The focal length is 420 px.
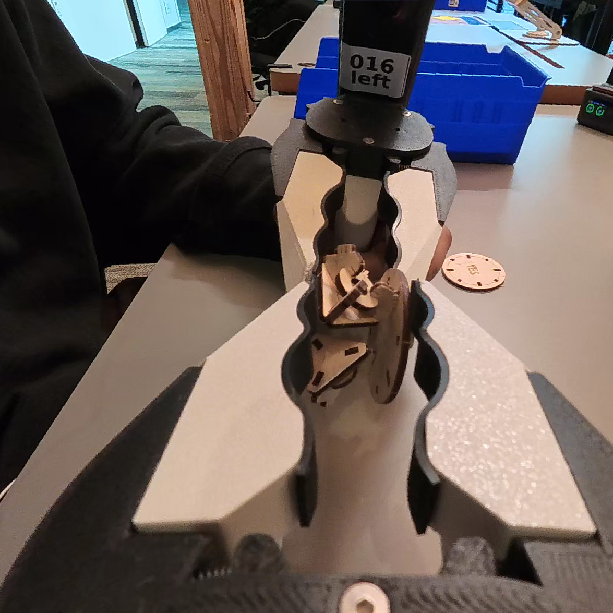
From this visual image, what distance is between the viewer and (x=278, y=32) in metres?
2.024

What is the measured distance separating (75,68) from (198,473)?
14.31 inches

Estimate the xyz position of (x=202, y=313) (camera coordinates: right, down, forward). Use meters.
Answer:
(-0.072, 0.006, 0.323)

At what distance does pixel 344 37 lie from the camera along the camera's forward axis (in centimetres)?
22.1

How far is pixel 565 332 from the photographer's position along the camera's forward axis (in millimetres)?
280

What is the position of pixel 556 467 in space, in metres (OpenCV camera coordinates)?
(0.043, 0.027, 0.065)

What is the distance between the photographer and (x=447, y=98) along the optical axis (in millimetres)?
470

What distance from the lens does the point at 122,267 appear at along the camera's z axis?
1.520 ft

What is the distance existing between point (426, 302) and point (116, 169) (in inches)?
13.82

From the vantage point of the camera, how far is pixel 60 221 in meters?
0.321

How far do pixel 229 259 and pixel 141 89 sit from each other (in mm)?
184

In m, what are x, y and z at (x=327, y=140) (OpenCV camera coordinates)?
(0.014, -0.088, 0.226)

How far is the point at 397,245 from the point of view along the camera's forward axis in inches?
7.16

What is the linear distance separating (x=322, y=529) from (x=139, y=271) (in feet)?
1.148

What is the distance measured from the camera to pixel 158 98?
3407 mm

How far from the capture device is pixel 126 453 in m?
0.078
